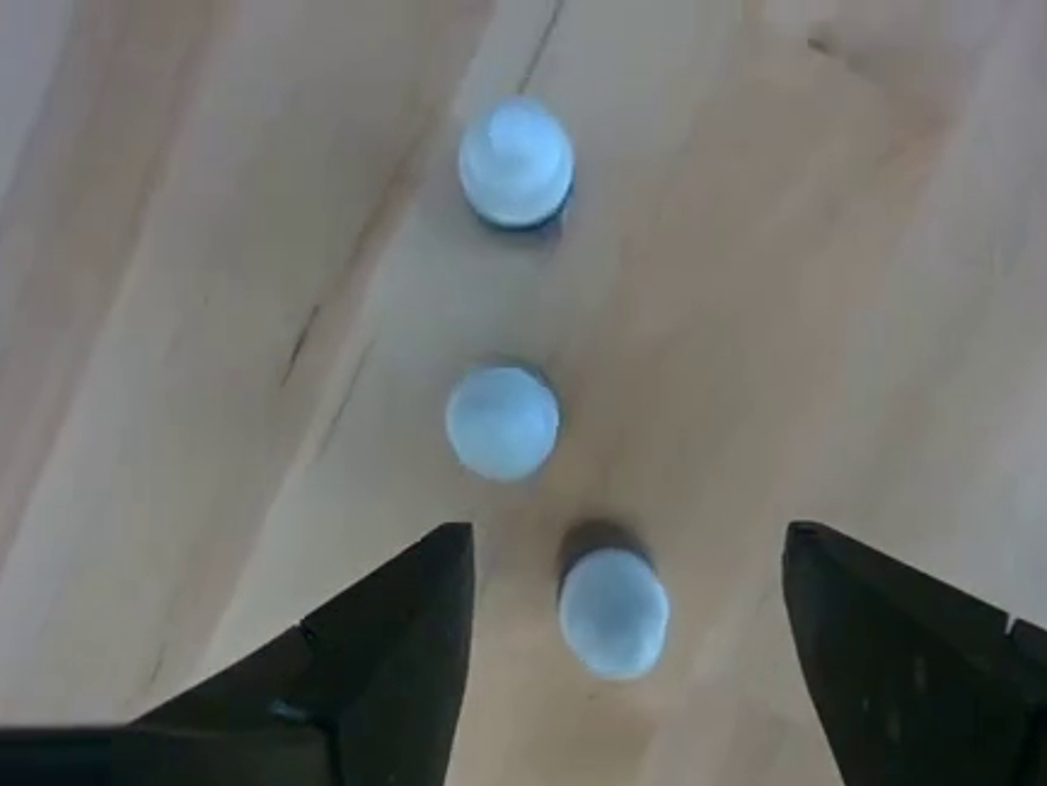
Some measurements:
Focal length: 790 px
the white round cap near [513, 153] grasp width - 17 millimeters
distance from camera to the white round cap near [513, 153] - 110 millimeters
